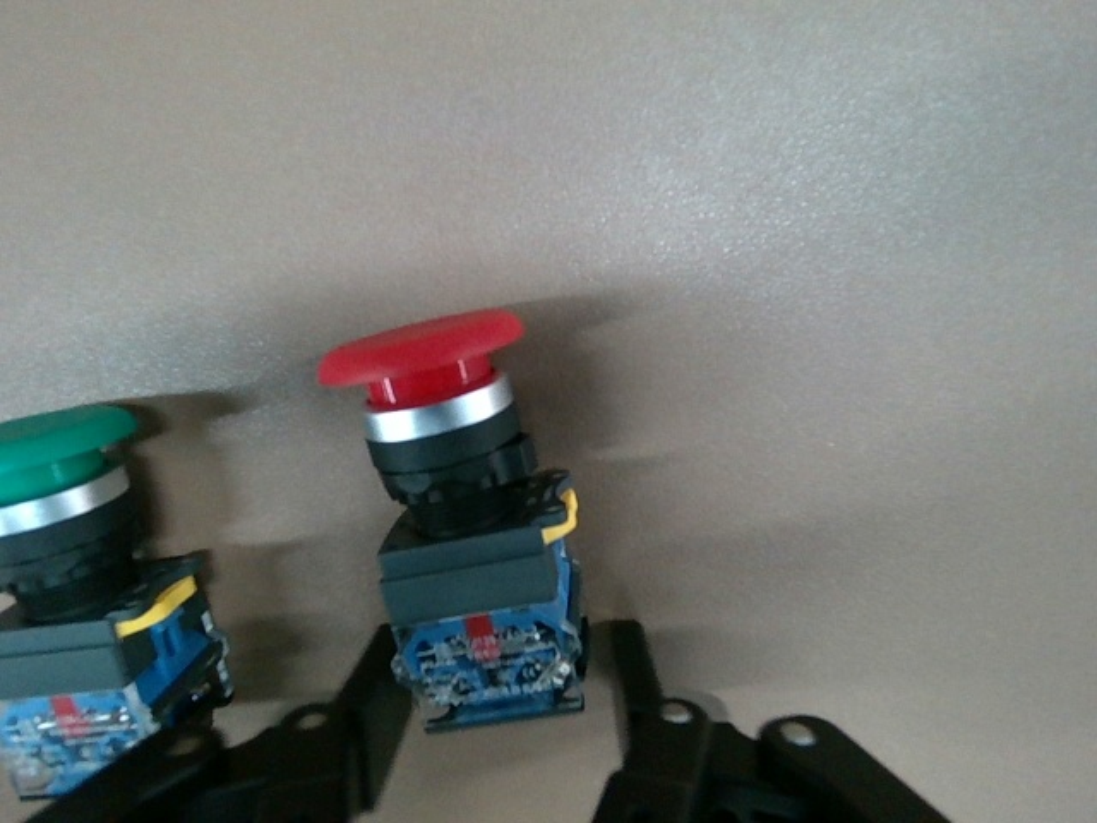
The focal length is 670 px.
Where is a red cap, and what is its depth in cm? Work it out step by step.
Pixel: (432, 360)
Opposite edges: (332, 385), (507, 343)
Span in pixels = √((507 − 332)² + (385 − 343)²) = 180 px
True span ≈ 3.3 cm
Distance from the camera = focal length × true span ÷ span in pixels = 670 × 3.3 ÷ 180 = 12.3 cm
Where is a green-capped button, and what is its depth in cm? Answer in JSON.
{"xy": [52, 455], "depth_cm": 12.6}
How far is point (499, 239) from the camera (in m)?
0.137
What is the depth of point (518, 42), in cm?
12.9
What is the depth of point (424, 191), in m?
0.136
